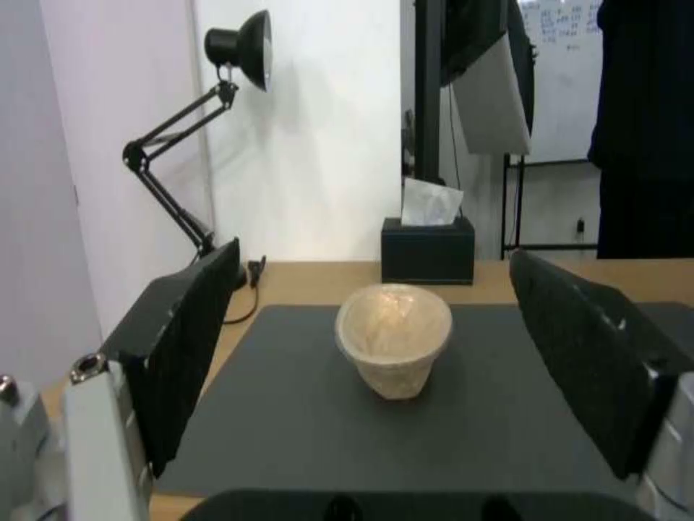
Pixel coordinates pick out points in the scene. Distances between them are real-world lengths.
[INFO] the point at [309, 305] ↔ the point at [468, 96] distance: 65.4 in
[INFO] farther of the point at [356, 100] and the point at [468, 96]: the point at [468, 96]
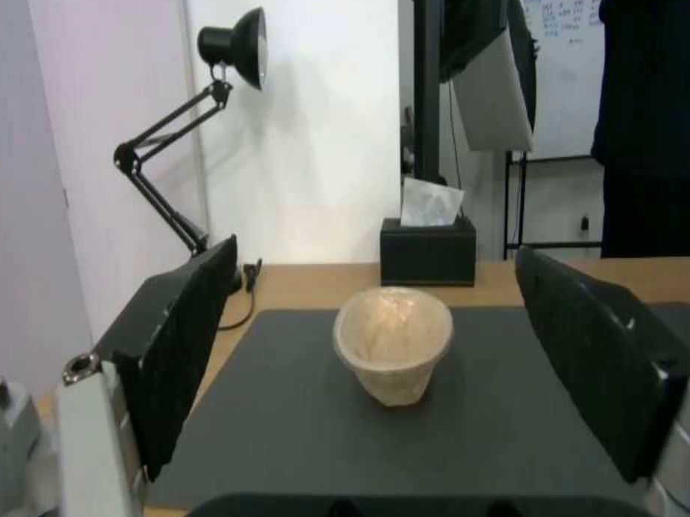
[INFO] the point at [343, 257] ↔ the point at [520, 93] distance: 49.7 in
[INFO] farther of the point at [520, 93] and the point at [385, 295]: the point at [520, 93]
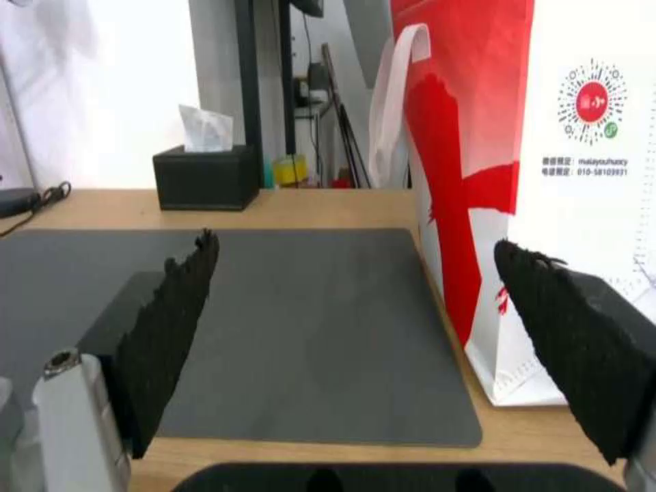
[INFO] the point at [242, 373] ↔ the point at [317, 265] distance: 7.9 in
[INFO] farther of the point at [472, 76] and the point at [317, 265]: the point at [317, 265]
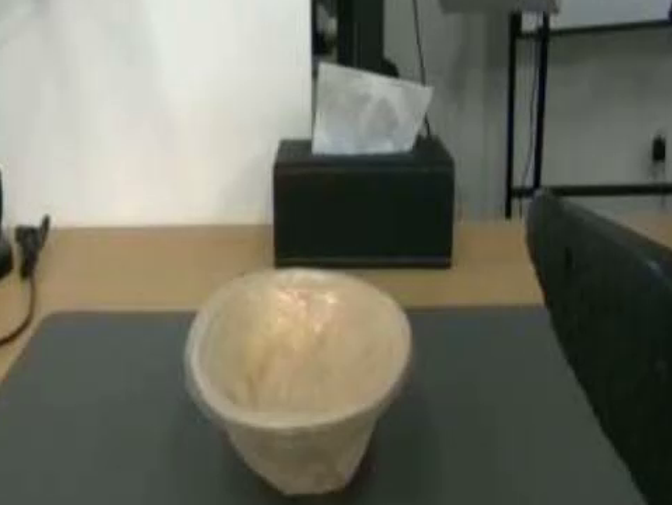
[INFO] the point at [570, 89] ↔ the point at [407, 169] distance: 95.9 in
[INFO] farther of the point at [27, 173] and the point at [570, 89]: the point at [570, 89]
